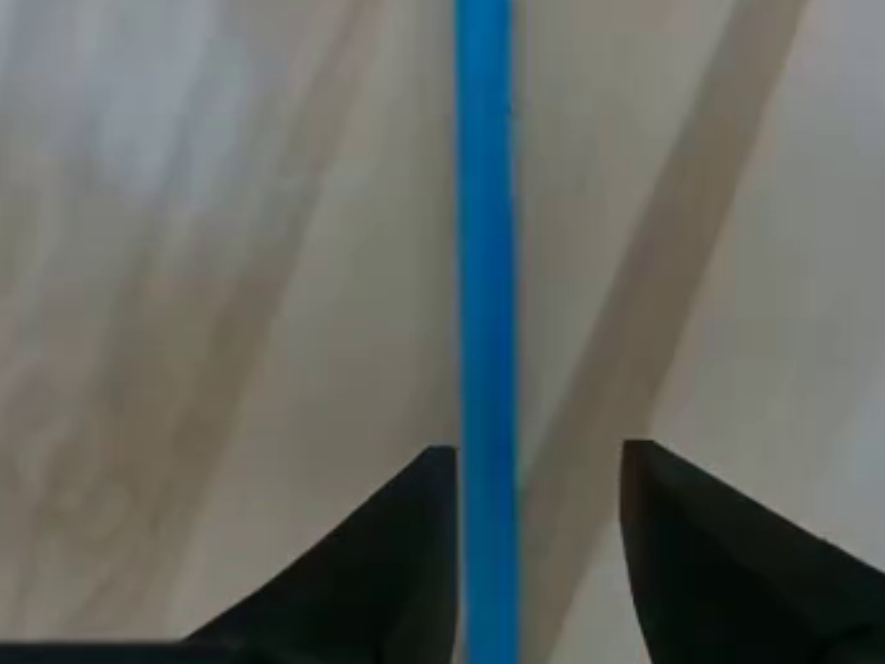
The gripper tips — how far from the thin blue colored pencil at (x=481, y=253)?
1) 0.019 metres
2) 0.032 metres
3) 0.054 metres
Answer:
2
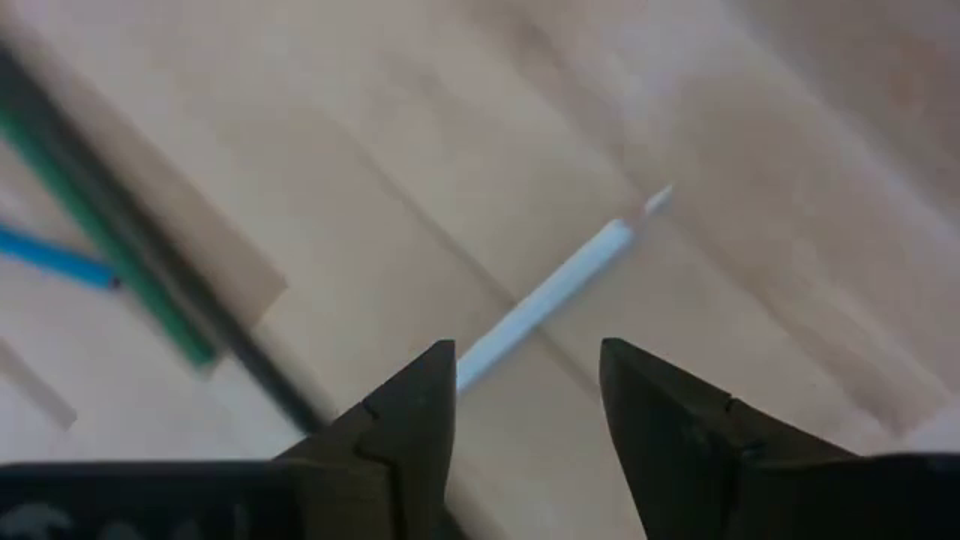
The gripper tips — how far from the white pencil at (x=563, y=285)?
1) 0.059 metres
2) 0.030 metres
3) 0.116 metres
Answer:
2
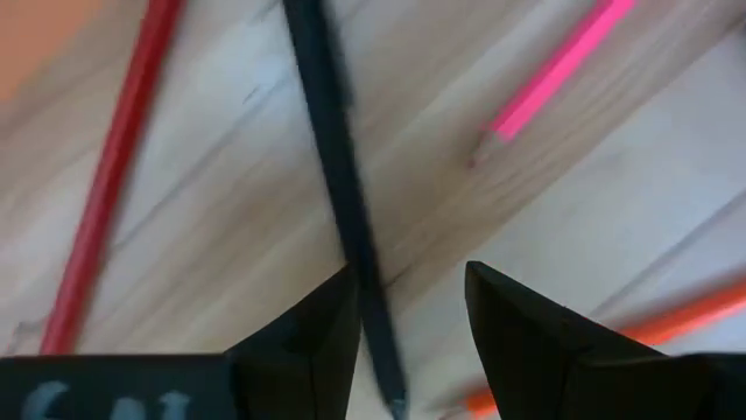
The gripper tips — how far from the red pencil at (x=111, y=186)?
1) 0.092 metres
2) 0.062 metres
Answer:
1
